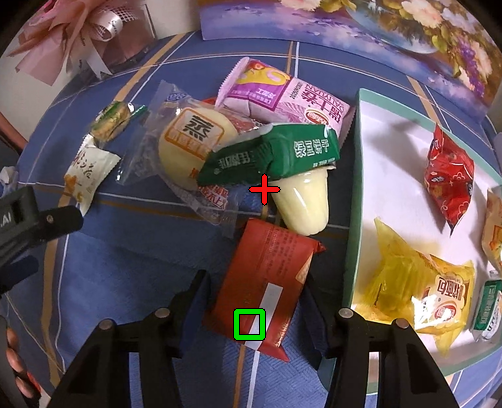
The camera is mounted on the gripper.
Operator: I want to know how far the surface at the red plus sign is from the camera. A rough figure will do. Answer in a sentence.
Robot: The surface at the red plus sign appears at a camera distance of 143 millimeters.
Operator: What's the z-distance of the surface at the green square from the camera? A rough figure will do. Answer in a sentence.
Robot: Looking through the camera, the surface at the green square is about 90 millimeters away.
